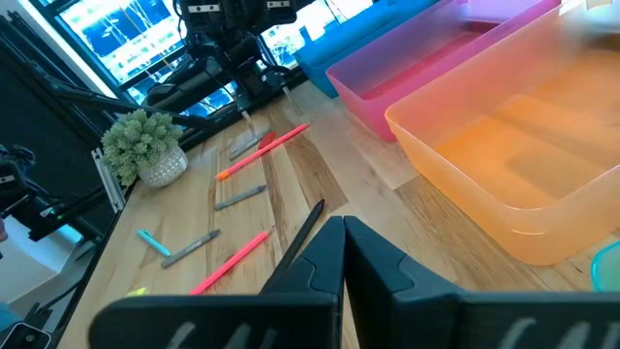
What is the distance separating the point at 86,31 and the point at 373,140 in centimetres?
392.9

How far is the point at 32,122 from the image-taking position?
71.7 centimetres

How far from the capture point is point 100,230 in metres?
2.77

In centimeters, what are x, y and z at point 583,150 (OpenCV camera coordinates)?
(22.2, -2.0, 25.8)

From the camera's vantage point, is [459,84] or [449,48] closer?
[459,84]

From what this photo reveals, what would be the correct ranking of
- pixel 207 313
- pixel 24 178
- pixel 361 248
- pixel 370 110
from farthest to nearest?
pixel 24 178, pixel 370 110, pixel 361 248, pixel 207 313

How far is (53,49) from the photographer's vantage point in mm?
2925

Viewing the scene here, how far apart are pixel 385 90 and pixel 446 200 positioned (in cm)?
27.3

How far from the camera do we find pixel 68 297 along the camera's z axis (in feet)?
1.49

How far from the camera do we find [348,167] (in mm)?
395

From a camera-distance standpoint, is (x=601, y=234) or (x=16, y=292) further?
(x=16, y=292)

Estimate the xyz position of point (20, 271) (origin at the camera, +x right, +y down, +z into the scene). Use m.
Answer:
(-2.353, 0.766, 2.471)

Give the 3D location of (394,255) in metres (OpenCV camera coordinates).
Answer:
(0.019, 0.019, 0.075)

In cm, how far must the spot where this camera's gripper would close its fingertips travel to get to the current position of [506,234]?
14.6

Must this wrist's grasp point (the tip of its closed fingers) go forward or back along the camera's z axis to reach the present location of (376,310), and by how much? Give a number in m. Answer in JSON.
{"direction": "back", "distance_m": 0.043}

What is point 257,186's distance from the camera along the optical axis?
46.3cm

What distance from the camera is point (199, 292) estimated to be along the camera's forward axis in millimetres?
339

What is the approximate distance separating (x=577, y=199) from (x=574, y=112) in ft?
0.58

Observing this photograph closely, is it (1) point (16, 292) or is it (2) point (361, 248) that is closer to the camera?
(2) point (361, 248)

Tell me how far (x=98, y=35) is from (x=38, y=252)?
2.19 m

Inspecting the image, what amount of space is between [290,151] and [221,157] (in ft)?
0.60

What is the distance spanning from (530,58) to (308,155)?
0.948 ft

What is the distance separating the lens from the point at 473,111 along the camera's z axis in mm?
345

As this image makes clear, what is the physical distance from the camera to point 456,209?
27.4 centimetres

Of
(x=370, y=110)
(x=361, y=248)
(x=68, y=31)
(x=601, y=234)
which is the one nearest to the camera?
(x=361, y=248)

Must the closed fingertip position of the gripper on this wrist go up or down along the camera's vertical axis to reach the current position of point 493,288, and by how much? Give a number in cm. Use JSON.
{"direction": "down", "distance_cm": 5.8}

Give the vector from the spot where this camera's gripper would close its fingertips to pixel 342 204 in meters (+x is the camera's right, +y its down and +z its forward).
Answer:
(0.018, 0.013, 0.238)
